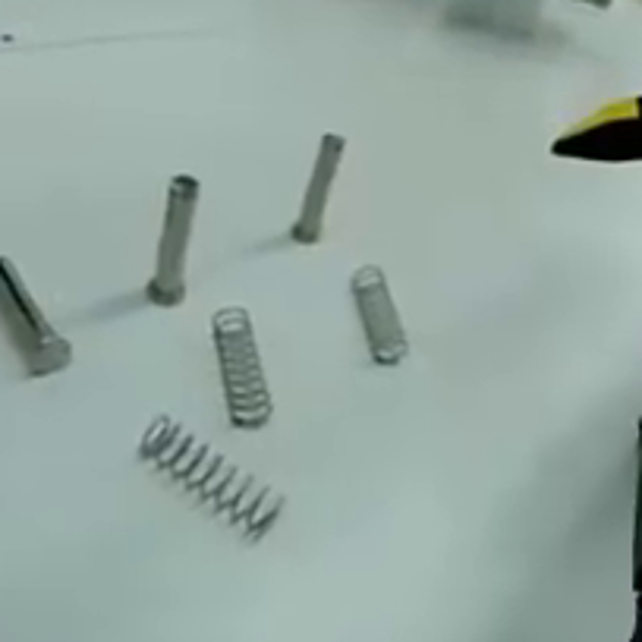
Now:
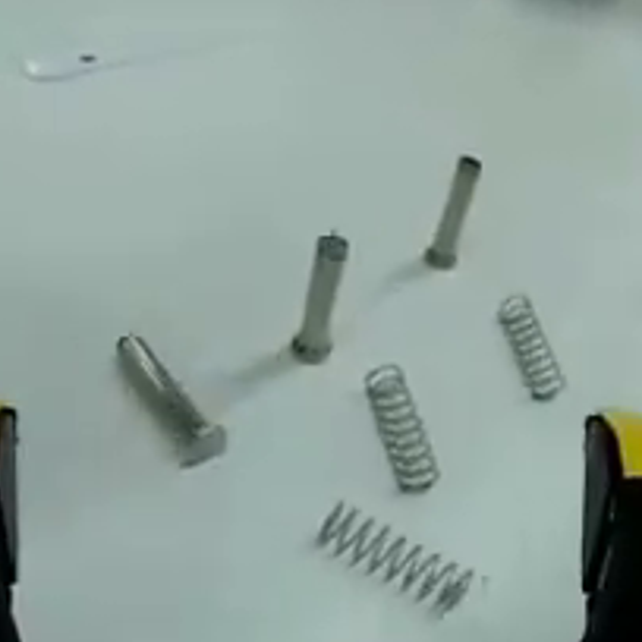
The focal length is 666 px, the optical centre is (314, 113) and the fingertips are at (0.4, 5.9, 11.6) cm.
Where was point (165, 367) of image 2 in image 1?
[25, 286]
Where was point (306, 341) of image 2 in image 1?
[161, 284]
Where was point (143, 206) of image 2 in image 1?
[34, 162]
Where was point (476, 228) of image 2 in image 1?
[340, 209]
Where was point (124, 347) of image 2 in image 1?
out of view
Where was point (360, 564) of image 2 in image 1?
[179, 483]
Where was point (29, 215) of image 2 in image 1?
out of view
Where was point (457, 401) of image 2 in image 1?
[302, 354]
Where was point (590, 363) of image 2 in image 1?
[437, 335]
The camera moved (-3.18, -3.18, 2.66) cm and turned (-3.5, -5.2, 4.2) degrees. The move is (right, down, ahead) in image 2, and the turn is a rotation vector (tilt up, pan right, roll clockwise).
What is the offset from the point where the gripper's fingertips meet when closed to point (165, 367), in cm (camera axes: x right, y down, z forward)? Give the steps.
Same point in image 1: (25, 286)
Lens distortion: noticeable, but triangulation still works here
With the camera's turn undone = (25, 286) rotated by (3.5, 5.2, -4.2) degrees = (109, 256)
Shift in y = 256 - 367 = -111 px
Pixels from centre = 256 - 113 = 143 px
Depth = (focal length × move down - pixels from centre × move ahead) / shift = (666 × (-3.18) - 143 × 2.66) / (-111) = (-2117.88 - 380.38) / (-111) = -2498.26 / (-111) = 22.5 cm
Right of the camera ≈ -5.4 cm
Down from the camera ≈ 9.2 cm
Offset = (right, down, depth) - fingertips = (-5.4, 9.2, 22.5) - (0.4, 5.9, 11.6) = (-5.8, 3.3, 10.9) cm
Between the fingers? no
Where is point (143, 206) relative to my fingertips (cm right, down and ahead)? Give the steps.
Same point in image 1: (34, 162)
Lens distortion: noticeable, but triangulation still works here
With the camera's turn undone = (34, 162) rotated by (3.5, 5.2, -4.2) degrees = (106, 138)
Shift in y = 138 - 206 = -68 px
Pixels from centre = 138 - 113 = 25 px
Depth = (focal length × move down - pixels from centre × move ahead) / shift = (666 × (-3.18) - 25 × 2.66) / (-68) = (-2117.88 - 66.5) / (-68) = -2184.38 / (-68) = 32.1 cm
Right of the camera ≈ -8.5 cm
Down from the camera ≈ 4.6 cm
Offset = (right, down, depth) - fingertips = (-8.5, 4.6, 32.1) - (0.4, 5.9, 11.6) = (-8.9, -1.3, 20.5) cm
Between the fingers? no
